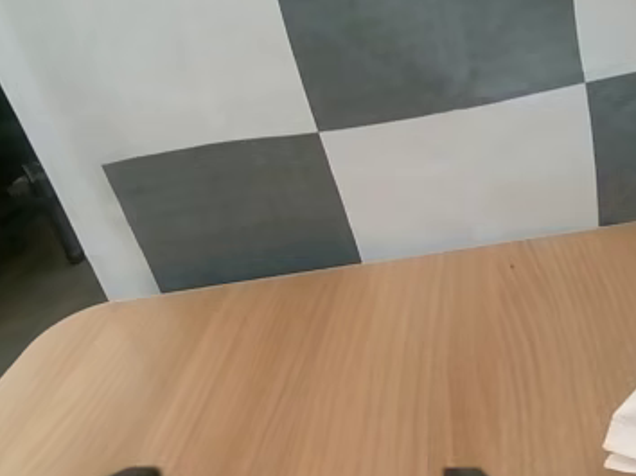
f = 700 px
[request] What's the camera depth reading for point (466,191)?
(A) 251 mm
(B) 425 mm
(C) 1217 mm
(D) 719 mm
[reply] (B)
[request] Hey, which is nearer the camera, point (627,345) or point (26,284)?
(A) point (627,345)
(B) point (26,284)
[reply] (A)
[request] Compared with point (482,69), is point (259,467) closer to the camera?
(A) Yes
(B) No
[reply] (A)
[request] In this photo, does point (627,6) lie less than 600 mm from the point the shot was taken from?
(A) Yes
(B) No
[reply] (A)
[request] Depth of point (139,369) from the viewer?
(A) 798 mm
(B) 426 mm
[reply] (B)
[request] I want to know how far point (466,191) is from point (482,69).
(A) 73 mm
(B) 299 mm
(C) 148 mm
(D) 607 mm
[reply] (A)
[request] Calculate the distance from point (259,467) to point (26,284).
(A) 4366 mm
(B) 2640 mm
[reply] (B)
